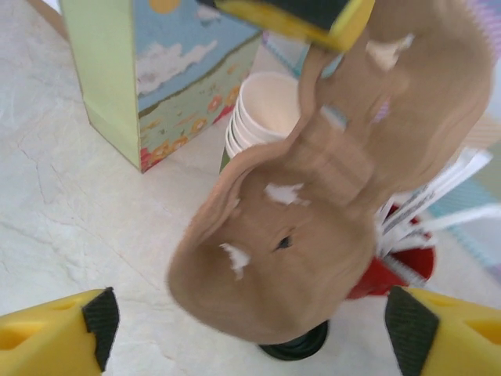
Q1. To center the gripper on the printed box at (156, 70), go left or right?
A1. Left, no doubt.

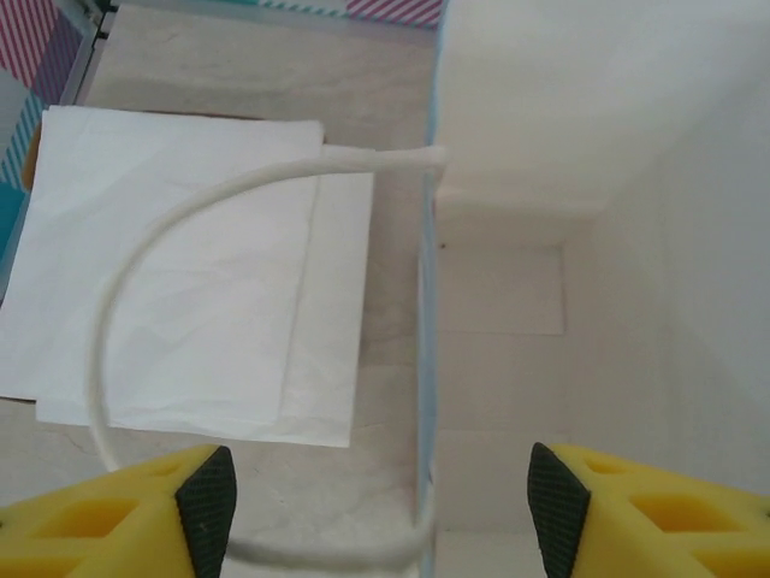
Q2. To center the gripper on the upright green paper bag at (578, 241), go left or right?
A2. Right, no doubt.

